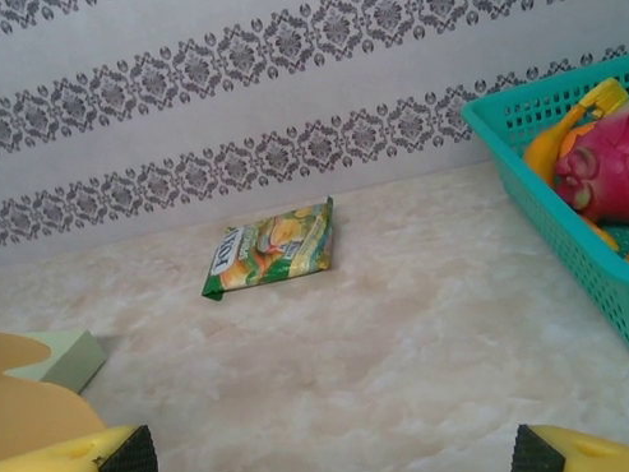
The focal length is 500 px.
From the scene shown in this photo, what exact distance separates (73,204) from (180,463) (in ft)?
1.65

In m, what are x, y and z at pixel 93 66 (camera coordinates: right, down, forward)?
(-0.274, -0.210, 0.641)

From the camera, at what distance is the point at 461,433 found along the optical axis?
12.66 inches

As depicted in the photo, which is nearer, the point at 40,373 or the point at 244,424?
the point at 244,424

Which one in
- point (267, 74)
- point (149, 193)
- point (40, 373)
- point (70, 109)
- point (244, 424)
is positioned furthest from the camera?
point (149, 193)

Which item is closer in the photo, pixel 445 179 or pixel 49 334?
pixel 49 334

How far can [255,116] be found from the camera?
650 mm

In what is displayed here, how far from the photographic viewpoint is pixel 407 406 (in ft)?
1.16

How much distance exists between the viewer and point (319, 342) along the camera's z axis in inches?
17.36

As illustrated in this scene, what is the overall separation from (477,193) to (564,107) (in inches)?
4.98

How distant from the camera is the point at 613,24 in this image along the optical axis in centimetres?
54.9

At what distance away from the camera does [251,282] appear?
537 millimetres

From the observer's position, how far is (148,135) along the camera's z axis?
68.0 centimetres

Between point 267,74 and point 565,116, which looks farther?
point 267,74

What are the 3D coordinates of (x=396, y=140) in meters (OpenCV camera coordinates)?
(0.105, -0.121, 0.644)

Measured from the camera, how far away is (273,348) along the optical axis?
0.45m

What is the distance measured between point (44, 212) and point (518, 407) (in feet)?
2.33

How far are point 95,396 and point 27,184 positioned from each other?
408 mm

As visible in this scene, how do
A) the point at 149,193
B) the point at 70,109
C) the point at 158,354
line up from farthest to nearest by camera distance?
the point at 149,193 → the point at 70,109 → the point at 158,354

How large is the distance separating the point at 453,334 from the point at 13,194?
2.204ft

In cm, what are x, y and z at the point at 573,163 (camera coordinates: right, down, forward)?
(22.0, -6.1, 42.0)

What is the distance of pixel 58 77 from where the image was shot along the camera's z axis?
2.143ft

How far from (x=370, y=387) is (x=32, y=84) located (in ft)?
1.91
